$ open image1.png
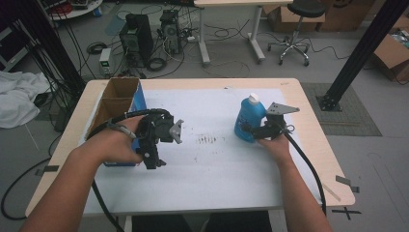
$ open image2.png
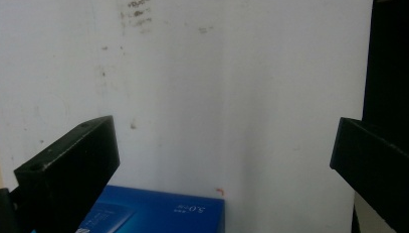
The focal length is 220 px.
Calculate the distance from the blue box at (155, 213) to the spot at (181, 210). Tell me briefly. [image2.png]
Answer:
2.8 cm or so.
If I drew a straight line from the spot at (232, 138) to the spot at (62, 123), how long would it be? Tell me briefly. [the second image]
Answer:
They're about 23.7 cm apart.
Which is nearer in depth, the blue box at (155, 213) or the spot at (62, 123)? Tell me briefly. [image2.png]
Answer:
That's the blue box at (155, 213).
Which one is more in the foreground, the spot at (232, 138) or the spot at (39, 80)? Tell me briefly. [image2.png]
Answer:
The spot at (232, 138) is in front.
